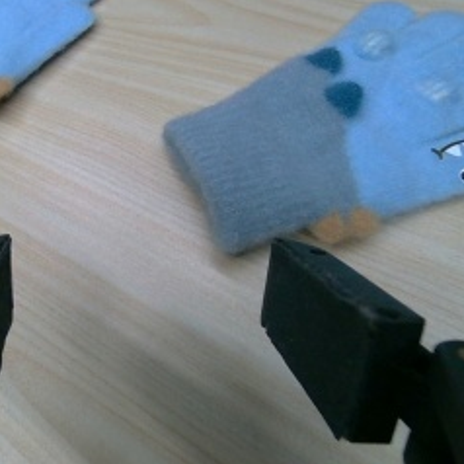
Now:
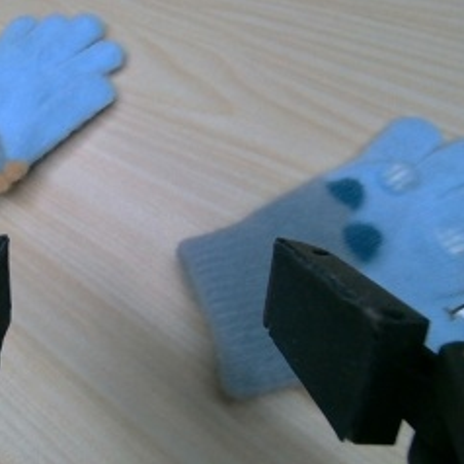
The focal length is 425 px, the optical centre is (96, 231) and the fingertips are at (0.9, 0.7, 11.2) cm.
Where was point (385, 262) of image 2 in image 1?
[369, 117]
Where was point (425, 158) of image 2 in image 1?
[400, 30]
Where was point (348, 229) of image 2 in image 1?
[329, 90]
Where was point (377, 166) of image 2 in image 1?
[353, 39]
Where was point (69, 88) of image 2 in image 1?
[50, 15]
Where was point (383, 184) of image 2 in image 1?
[360, 52]
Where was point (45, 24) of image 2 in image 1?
out of view
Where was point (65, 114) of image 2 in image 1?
[47, 37]
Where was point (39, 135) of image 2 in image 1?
[23, 55]
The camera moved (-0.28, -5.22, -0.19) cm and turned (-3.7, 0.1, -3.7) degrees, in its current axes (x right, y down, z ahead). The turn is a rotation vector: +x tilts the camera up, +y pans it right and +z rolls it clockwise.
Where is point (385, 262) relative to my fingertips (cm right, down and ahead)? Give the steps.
Match in image 1: (369, 117)
Lens distortion: small
With the camera's turn undone = (369, 117) rotated by (3.7, -0.1, 3.7) degrees = (381, 106)
Shift in y = 106 - 262 = -156 px
Pixels from centre = 106 - 231 = -125 px
Depth = (focal length · move down - pixels from centre · move ahead) / shift = (425 · (-5.22) - (-125) · (-0.19)) / (-156) = (-2218.5 - 23.75) / (-156) = -2242.25 / (-156) = 14.4 cm
Right of the camera = (x - centre x) · depth / focal length = (385 - 96) · 14.4 / 425 = 9.8 cm
Down from the camera = (y - centre y) · depth / focal length = (262 - 231) · 14.4 / 425 = 1.1 cm
From the fingertips = (right, down, depth) - fingertips = (9.8, 1.1, 14.4) - (0.9, 0.7, 11.2) = (8.9, 0.4, 3.2) cm
Would the fingertips close on that exact spot? no
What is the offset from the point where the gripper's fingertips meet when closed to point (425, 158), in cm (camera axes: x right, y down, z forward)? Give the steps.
Match in image 1: (400, 30)
Lens distortion: small
With the camera's turn undone = (400, 30) rotated by (3.7, -0.1, 3.7) degrees = (422, 17)
Shift in y = 17 - 158 = -141 px
Pixels from centre = 17 - 231 = -214 px
Depth = (focal length · move down - pixels from centre · move ahead) / shift = (425 · (-5.22) - (-214) · (-0.19)) / (-141) = (-2218.5 - 40.66) / (-141) = -2259.16 / (-141) = 16.0 cm
Right of the camera = (x - centre x) · depth / focal length = (425 - 96) · 16.0 / 425 = 12.4 cm
Down from the camera = (y - centre y) · depth / focal length = (158 - 231) · 16.0 / 425 = -2.7 cm
From the fingertips = (right, down, depth) - fingertips = (12.4, -2.7, 16.0) - (0.9, 0.7, 11.2) = (11.5, -3.4, 4.8) cm
Would the fingertips close on that exact spot? no
